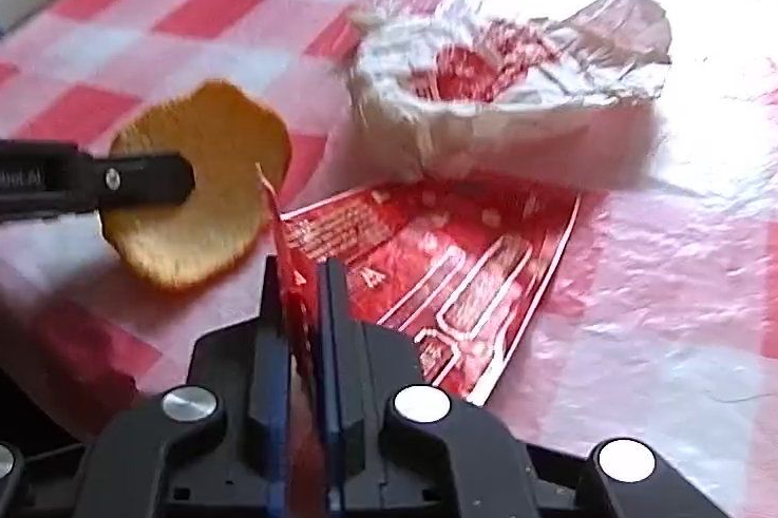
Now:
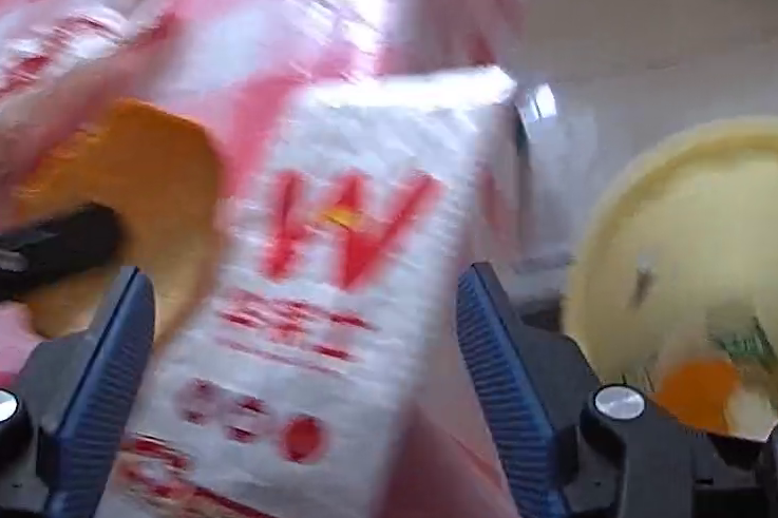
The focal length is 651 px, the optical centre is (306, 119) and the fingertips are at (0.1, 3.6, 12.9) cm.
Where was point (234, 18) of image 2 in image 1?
[730, 131]
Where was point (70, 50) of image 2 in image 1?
[523, 70]
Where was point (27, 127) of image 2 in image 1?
[485, 144]
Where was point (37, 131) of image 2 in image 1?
[497, 150]
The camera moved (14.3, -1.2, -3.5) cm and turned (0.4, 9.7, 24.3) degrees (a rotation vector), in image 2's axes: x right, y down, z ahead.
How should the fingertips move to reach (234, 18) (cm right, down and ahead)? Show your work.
Same point in image 1: (730, 131)
Lens distortion: too large to triangulate
Estimated depth: about 27.7 cm
Right of the camera = (x - centre x) * depth / focal length = (234 - 306) * 27.7 / 651 = -3.1 cm
Down from the camera = (y - centre y) * depth / focal length = (18 - 119) * 27.7 / 651 = -4.3 cm
From the fingertips = (right, down, depth) - fingertips = (-3.1, -4.3, 27.7) - (0.1, 3.6, 12.9) = (-3.2, -7.9, 14.8) cm
Would the fingertips close on that exact spot? no
